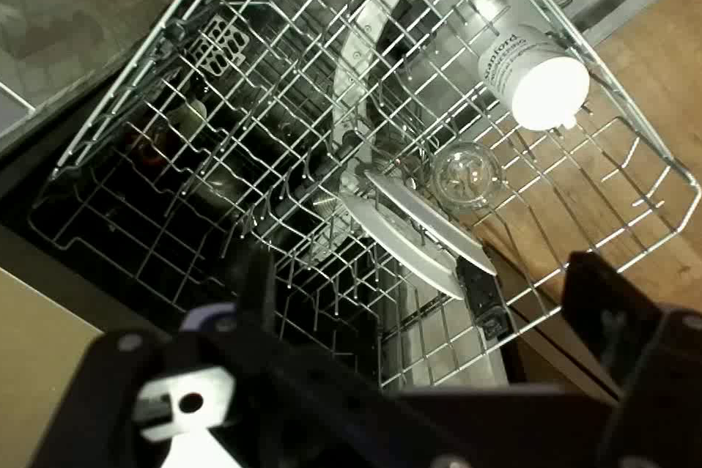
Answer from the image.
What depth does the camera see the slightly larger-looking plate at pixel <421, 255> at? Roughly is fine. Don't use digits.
Sixty-one centimetres.
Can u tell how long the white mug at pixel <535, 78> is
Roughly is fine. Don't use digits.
Twelve centimetres.
